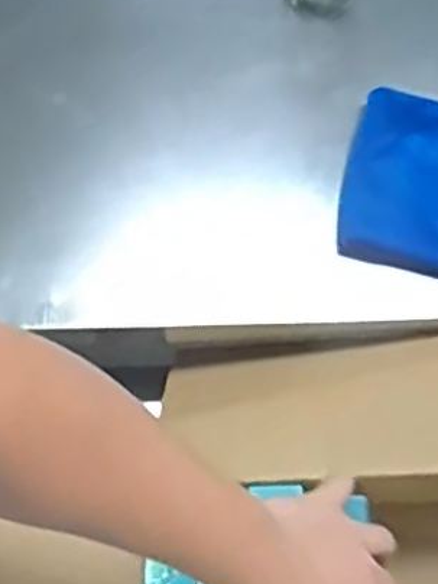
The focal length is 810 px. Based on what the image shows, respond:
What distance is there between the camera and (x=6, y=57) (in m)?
0.848

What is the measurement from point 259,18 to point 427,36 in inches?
8.07

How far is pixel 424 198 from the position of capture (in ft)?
2.520

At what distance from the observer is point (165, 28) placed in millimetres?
859

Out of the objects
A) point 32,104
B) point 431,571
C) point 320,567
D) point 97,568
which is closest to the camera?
point 320,567

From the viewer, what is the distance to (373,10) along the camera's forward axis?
0.922 metres

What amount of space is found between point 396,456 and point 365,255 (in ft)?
0.627

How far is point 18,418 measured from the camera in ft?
1.244

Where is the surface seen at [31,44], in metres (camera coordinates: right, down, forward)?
(-0.203, -0.268, 0.849)

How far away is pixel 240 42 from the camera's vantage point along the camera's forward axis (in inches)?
34.56

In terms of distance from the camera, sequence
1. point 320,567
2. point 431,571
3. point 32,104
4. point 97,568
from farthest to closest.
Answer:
point 32,104 > point 431,571 > point 97,568 > point 320,567

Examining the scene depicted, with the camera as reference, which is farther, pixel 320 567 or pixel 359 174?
pixel 359 174

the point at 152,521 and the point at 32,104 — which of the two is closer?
the point at 152,521

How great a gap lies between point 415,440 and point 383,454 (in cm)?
2.9

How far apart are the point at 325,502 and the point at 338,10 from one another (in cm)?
58.4

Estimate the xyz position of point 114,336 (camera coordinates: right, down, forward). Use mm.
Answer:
(-96, 40, 749)

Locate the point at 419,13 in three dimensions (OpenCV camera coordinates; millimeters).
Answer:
(238, -330, 938)

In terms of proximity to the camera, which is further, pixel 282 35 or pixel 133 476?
pixel 282 35

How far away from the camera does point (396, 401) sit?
0.717 m

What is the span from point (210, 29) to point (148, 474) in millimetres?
579

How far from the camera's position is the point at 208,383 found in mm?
779

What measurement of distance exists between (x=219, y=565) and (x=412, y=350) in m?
0.350

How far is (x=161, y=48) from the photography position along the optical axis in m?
0.859
